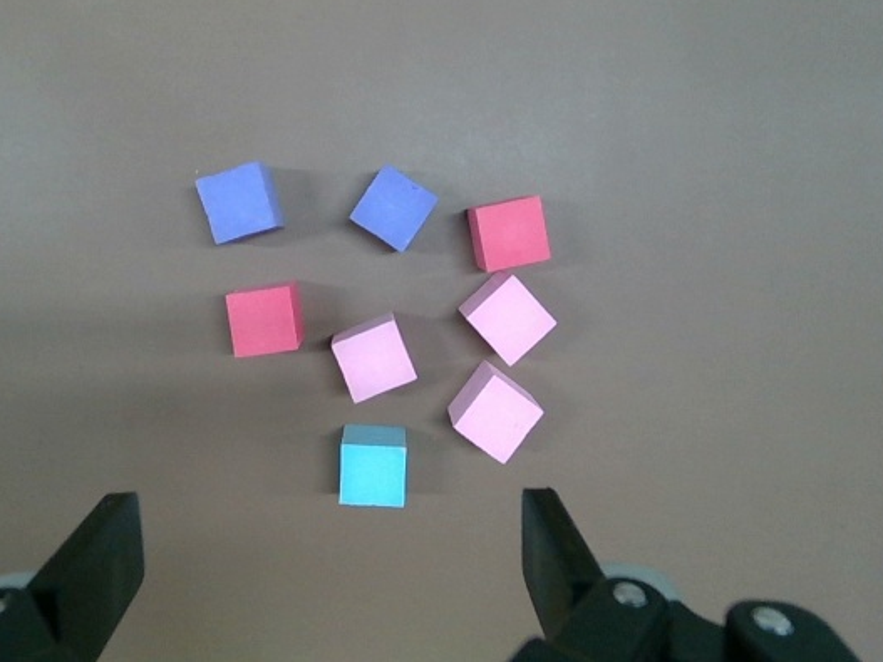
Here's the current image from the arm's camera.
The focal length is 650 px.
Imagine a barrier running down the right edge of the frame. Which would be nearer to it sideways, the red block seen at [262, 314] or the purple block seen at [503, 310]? the purple block
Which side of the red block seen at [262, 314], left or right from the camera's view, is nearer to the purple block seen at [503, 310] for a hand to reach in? right
